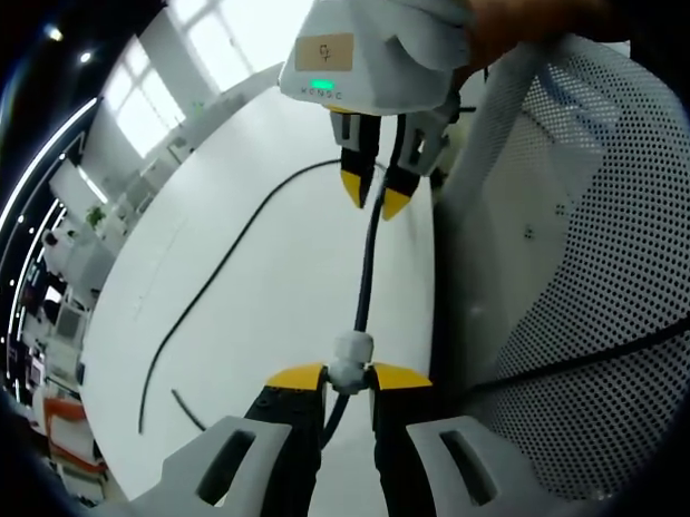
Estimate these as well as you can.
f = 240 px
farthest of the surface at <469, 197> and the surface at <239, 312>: the surface at <239, 312>
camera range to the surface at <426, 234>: 25 cm
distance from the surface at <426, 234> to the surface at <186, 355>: 36 cm
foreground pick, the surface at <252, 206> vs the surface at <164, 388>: the surface at <164, 388>
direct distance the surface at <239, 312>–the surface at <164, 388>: 19 cm
